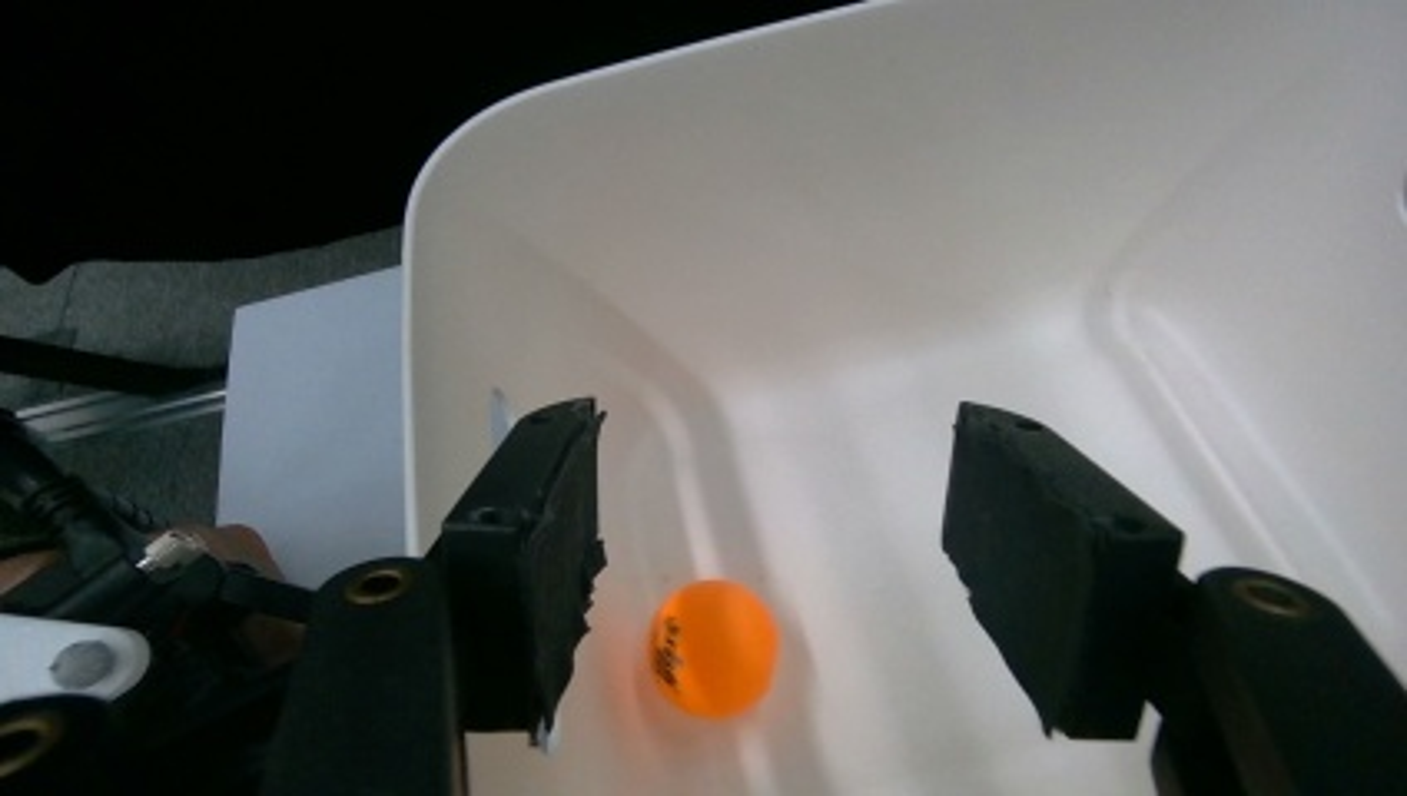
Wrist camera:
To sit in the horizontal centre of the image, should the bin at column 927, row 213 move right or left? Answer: left
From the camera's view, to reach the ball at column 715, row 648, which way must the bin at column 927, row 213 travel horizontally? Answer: left
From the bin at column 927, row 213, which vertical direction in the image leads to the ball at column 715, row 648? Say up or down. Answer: down
